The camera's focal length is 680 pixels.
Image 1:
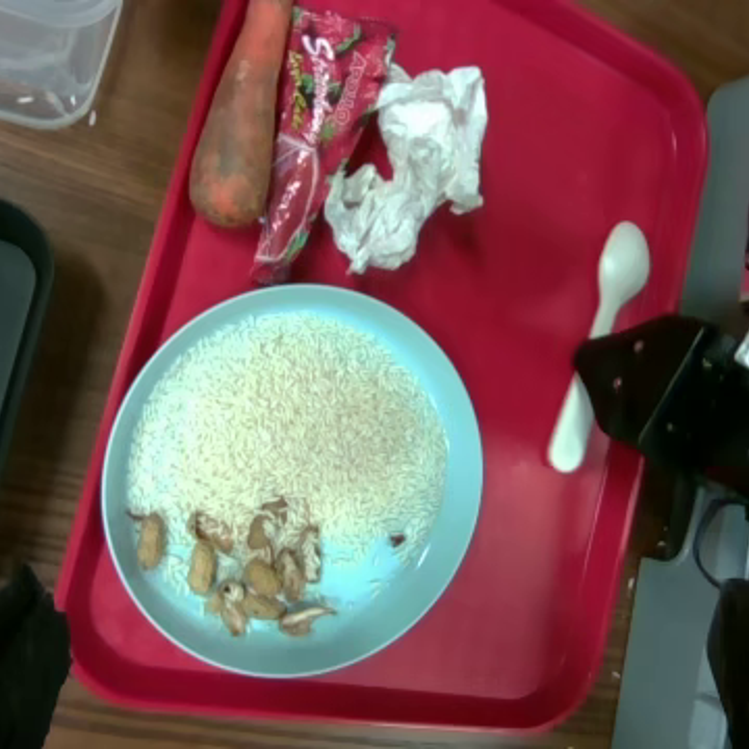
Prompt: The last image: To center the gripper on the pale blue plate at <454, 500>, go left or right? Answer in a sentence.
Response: The side of the gripper that the pale blue plate at <454, 500> is on is the right.

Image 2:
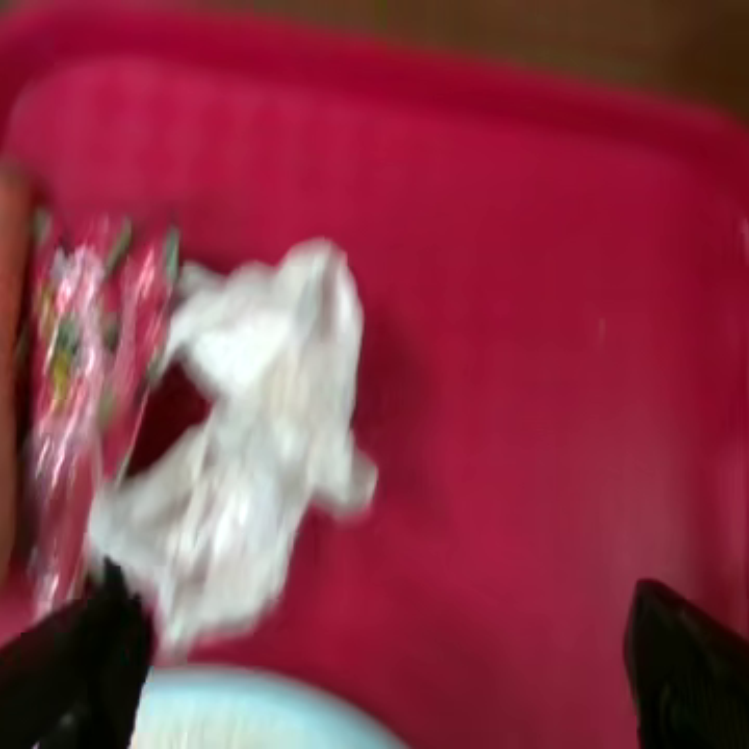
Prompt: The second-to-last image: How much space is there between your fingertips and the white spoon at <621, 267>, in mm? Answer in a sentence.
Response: The gap from the gripper tips to the white spoon at <621, 267> is around 362 millimeters.

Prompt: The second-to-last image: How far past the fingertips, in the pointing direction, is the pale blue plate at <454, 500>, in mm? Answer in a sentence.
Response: Projected onto the approach axis, the distance from the fingertips to the pale blue plate at <454, 500> comes to 224 millimeters.

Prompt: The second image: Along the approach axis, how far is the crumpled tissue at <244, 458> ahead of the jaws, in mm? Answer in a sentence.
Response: The gripper's remaining advance to be level with the crumpled tissue at <244, 458> is 82 millimeters.

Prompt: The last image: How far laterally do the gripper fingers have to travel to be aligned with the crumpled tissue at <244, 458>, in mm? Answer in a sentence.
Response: To be in line with the crumpled tissue at <244, 458>, the fingertips should slide 38 millimeters to the left.

